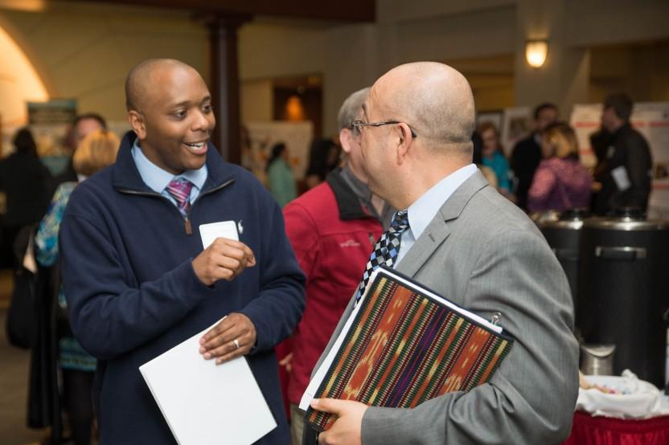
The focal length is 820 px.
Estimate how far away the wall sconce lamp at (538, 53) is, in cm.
1014.8
